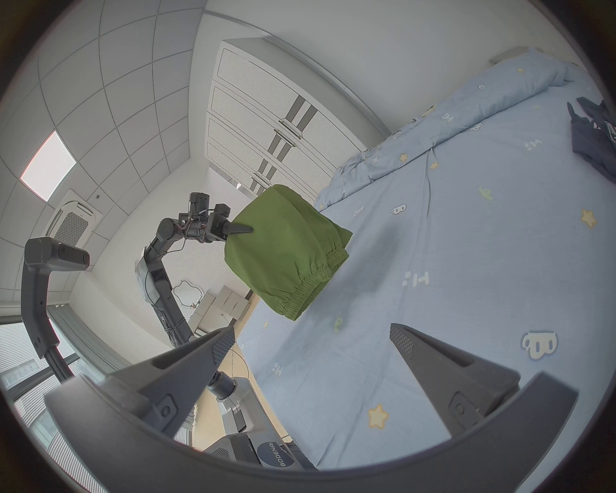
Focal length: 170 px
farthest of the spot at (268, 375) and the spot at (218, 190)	The spot at (218, 190)
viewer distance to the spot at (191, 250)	2.79 m
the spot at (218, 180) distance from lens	3.23 m
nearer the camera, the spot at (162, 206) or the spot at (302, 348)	The spot at (302, 348)
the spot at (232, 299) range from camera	2.70 m
